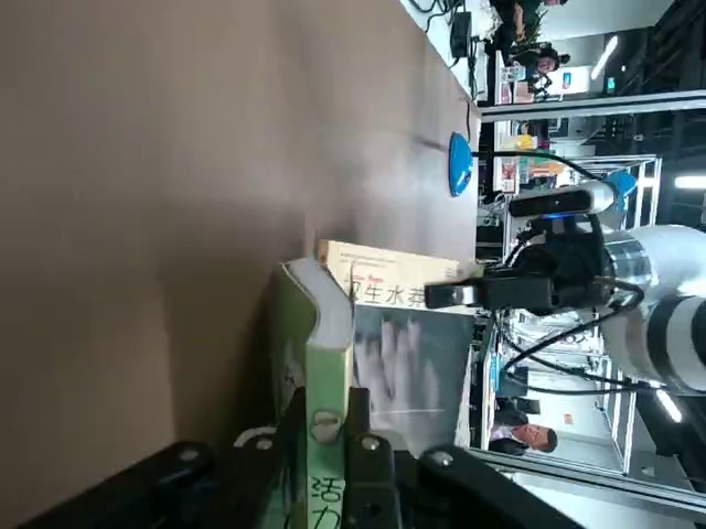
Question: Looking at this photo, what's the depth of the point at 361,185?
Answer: 429 mm

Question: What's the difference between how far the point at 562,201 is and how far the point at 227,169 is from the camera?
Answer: 159 mm

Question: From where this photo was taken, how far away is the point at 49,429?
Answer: 154 mm

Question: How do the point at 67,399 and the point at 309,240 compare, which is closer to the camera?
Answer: The point at 67,399

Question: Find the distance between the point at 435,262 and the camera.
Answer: 338 mm

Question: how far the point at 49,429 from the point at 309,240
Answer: 211 mm

